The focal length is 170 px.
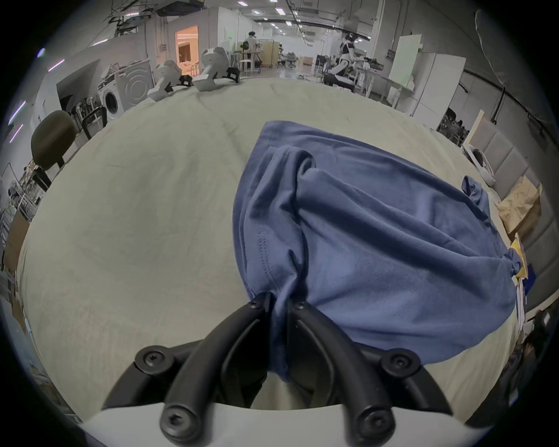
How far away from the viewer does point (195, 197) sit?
5.34 inches

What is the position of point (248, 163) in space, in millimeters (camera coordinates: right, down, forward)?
(-31, -62, 158)

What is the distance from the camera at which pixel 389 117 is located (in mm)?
395

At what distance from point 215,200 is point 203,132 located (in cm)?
14.6

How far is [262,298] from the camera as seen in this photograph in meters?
0.091

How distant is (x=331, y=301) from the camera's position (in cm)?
9.6

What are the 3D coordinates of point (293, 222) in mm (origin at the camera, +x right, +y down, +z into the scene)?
(10, -1, 116)

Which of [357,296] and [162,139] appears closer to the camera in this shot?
[357,296]

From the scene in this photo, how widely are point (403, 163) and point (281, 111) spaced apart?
0.757ft

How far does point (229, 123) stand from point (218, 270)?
0.747 feet

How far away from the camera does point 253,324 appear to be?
0.232 ft

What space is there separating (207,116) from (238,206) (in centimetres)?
23.6

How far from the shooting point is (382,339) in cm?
8.2

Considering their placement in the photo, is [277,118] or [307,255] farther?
[277,118]

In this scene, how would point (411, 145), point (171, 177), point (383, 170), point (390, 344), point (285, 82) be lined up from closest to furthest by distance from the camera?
point (390, 344) → point (171, 177) → point (383, 170) → point (411, 145) → point (285, 82)

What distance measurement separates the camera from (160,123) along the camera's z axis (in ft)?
0.787

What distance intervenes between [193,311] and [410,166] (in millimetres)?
299

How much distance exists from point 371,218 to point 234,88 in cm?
56.3

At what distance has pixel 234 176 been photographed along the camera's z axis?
152 millimetres

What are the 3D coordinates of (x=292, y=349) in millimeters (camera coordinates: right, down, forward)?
(7, 68, 73)

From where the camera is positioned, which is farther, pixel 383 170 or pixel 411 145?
pixel 411 145

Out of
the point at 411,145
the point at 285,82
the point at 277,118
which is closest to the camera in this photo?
the point at 277,118

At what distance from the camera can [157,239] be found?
0.110m
